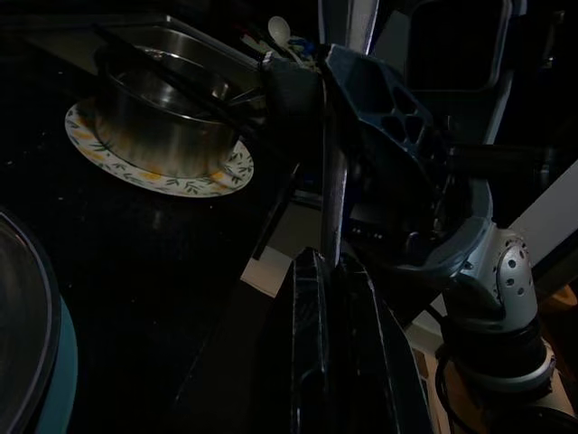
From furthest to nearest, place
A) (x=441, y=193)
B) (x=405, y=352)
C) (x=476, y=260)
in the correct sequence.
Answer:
1. (x=476, y=260)
2. (x=441, y=193)
3. (x=405, y=352)

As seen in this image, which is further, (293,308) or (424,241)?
(424,241)

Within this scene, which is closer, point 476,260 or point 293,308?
point 293,308

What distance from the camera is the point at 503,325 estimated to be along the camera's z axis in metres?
0.238

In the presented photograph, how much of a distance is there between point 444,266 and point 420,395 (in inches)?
3.58

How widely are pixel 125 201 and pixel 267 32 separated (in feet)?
2.853

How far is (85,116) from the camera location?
35.7 cm

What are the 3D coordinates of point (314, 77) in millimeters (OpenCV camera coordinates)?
(6, -37, 97)

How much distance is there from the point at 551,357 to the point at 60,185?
38.4 cm

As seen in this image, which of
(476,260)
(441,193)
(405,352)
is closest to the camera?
(405,352)

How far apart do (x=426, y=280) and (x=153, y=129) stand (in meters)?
0.266

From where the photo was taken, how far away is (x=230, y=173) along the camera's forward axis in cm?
39.9

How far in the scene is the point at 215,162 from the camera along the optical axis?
375 millimetres

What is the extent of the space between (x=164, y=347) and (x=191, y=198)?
0.516 feet

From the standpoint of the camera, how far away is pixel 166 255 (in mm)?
271

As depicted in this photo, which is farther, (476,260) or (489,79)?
(476,260)

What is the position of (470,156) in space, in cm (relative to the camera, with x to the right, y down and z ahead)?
(7.1, -2.3, 14.5)

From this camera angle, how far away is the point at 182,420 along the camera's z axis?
197mm

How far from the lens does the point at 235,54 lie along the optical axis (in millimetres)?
836

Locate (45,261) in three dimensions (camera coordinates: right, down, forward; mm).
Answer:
(-103, 19, 151)

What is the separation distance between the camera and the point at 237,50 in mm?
843

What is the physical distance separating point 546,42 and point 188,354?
0.237 metres

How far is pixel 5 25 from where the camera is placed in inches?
17.98
